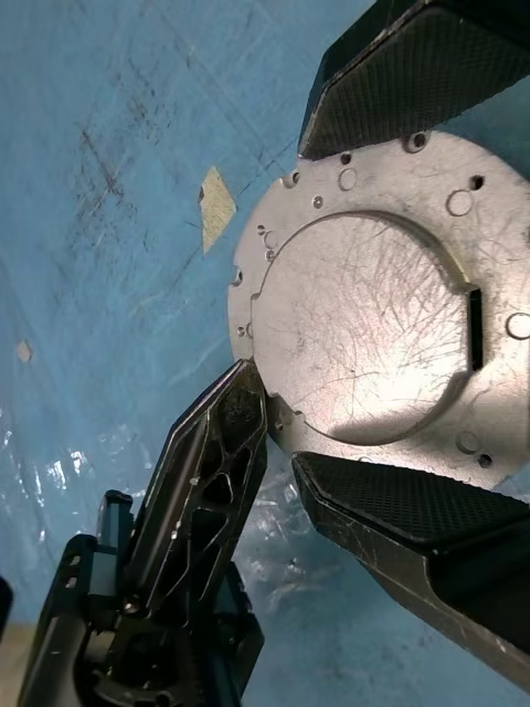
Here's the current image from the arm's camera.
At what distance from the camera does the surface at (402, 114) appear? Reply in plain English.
Roughly 8.3 cm from the viewpoint.
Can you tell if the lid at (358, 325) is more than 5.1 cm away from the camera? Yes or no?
yes
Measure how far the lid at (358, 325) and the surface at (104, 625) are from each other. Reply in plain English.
The distance is about 9.9 cm.
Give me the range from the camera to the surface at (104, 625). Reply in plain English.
It's about 11.0 cm away.
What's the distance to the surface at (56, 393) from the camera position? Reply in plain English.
Around 33.4 cm.
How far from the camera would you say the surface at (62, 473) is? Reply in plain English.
Roughly 35.0 cm from the viewpoint.
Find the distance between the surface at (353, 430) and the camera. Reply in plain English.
I'd estimate 10.4 cm.
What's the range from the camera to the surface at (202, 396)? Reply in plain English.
The depth is 12.7 cm.
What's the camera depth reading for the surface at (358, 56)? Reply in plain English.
That's 6.9 cm.
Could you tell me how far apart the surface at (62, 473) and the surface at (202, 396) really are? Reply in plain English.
They're about 28.1 cm apart.
